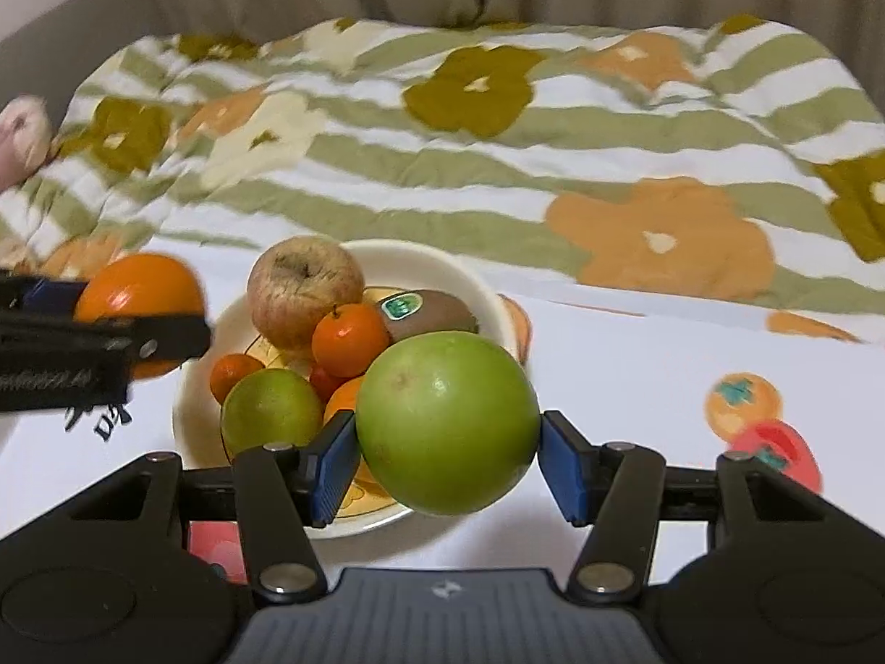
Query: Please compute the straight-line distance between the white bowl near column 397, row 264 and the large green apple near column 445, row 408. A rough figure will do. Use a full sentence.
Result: The white bowl near column 397, row 264 and the large green apple near column 445, row 408 are 235 mm apart.
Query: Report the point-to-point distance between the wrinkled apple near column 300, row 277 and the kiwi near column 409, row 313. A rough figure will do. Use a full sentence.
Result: Between the wrinkled apple near column 300, row 277 and the kiwi near column 409, row 313, the distance is 65 mm.
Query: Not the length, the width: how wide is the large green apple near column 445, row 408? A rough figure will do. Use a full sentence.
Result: The large green apple near column 445, row 408 is roughly 45 mm across.
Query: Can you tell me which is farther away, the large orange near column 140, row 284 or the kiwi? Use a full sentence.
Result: Comparing the large orange near column 140, row 284 with the kiwi, the object at greater depth is the kiwi.
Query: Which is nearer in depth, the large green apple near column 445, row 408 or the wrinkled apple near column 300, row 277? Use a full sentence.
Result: Weighing the large green apple near column 445, row 408 against the wrinkled apple near column 300, row 277 for camera distance, the nearer is the large green apple.
